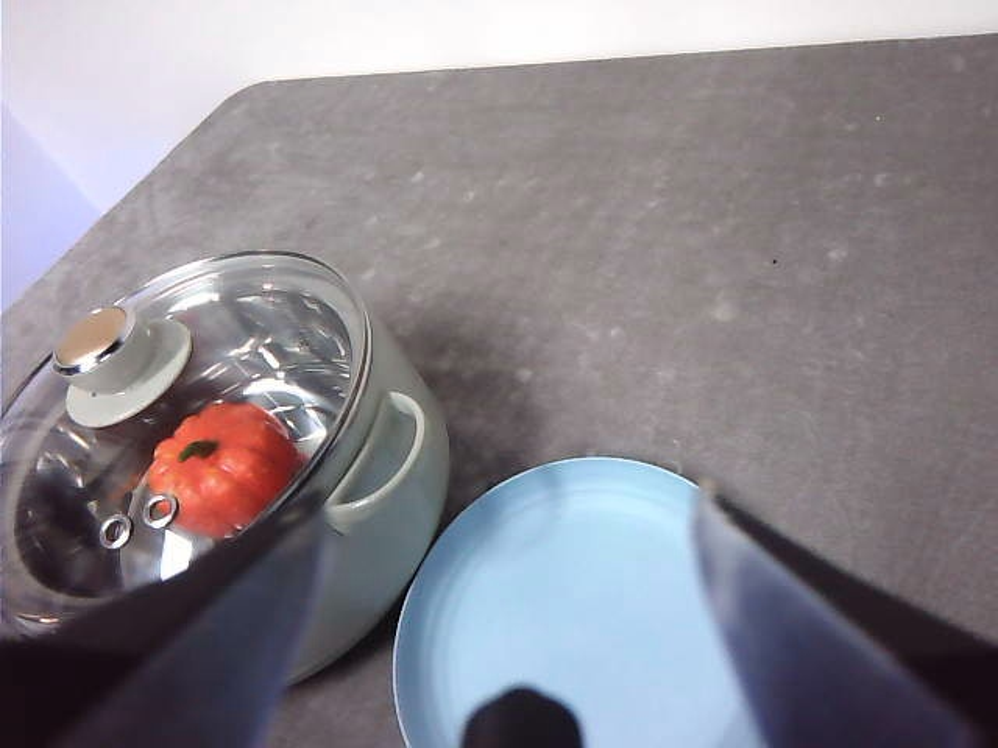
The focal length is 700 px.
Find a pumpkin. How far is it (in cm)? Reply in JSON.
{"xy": [230, 458], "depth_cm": 38.5}
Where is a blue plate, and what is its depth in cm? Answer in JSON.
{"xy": [559, 591], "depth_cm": 39.3}
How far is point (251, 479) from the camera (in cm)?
38.5
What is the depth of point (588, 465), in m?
0.412
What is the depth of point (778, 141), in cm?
57.9
